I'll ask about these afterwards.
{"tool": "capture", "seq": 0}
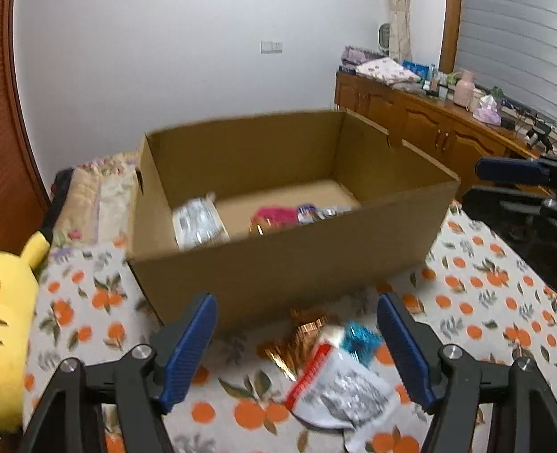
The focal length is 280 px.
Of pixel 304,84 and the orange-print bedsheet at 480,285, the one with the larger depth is pixel 304,84.
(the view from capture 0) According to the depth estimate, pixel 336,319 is 25.8 cm from the camera.
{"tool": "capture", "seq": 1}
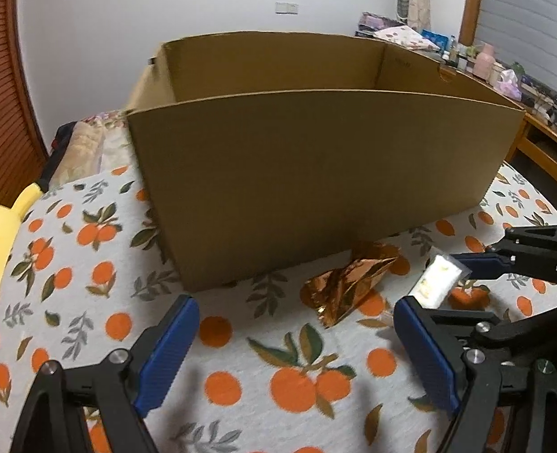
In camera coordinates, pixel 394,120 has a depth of 12.1 cm.
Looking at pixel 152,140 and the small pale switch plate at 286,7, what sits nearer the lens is pixel 152,140.
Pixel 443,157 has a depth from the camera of 15.9 cm.
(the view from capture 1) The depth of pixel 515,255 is 12.7 cm.
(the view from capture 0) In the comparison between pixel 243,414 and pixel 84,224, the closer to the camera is pixel 243,414.
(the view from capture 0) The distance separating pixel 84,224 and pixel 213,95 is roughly 150.3 cm.
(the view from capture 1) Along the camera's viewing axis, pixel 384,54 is 31.7 cm out.
